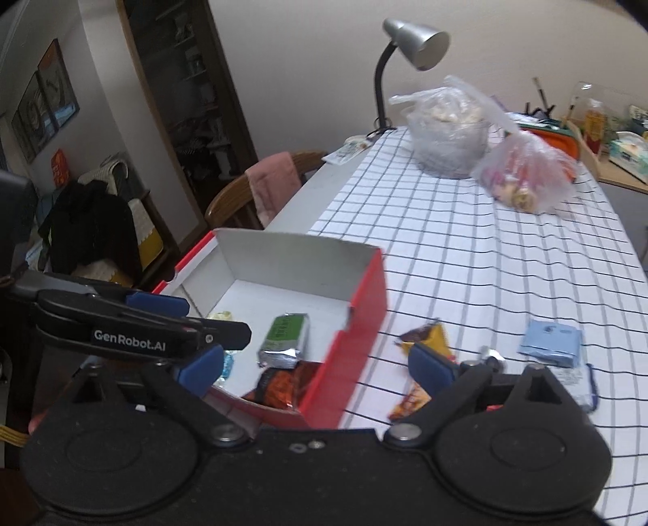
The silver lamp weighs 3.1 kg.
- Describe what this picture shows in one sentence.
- A black gripper is in front of a table with a checked cloth, which holds an open box with packets inside, some plastic bags and a lamp.
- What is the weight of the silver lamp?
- The silver lamp weighs 3.1 kg.
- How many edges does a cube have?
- Twelve edges
- How far would I have to move to get from the red box at column 365, row 307 to the green packet at column 286, row 337 in a straight line? Reply in plain English.
- ~9.9 cm
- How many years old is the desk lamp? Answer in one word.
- Unknown
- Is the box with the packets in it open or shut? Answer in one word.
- Open
